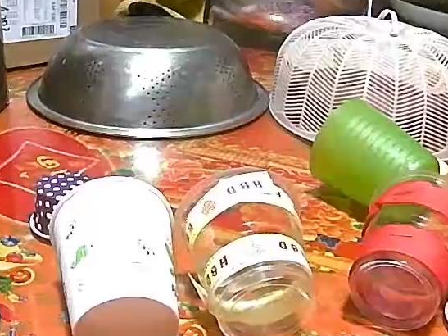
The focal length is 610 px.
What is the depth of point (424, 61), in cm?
50.3
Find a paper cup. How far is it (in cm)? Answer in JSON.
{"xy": [111, 233], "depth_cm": 29.5}
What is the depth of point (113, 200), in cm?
31.0
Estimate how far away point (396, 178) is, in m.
0.398
